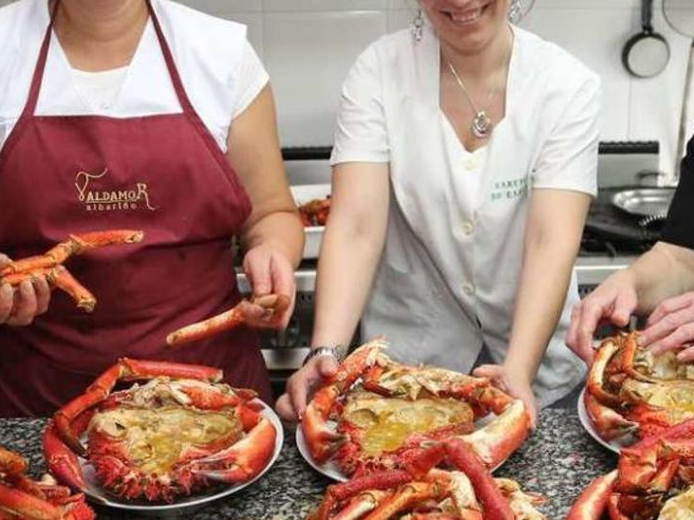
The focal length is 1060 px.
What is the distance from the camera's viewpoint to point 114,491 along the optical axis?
5.02 ft

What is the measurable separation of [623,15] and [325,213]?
50.5 inches

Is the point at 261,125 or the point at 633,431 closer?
the point at 633,431

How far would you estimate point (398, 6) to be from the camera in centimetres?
361

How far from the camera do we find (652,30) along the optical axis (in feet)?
11.8

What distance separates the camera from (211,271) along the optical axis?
85.6 inches

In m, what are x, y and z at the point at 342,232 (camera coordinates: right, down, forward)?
(-0.01, -0.06, 2.20)

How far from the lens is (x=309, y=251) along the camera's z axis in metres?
3.06

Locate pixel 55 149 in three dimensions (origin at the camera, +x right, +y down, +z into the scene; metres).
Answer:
(-0.56, -0.21, 2.07)

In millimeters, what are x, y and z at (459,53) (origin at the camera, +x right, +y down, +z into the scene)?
(235, -433, 2203)

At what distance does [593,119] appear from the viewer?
2.21 meters

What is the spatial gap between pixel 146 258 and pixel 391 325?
652 mm

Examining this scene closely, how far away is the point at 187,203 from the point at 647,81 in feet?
6.99

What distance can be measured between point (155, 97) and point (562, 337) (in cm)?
106

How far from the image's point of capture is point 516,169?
226cm

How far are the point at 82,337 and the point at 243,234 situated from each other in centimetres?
39

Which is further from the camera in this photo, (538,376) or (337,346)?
(538,376)

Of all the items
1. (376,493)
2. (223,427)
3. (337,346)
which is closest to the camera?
(376,493)

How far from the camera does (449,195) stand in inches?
90.3

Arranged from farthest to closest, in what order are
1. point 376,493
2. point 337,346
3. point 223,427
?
1. point 337,346
2. point 223,427
3. point 376,493

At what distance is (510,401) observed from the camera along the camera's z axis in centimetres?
165

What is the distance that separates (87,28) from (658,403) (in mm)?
1288

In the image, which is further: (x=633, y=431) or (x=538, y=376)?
(x=538, y=376)
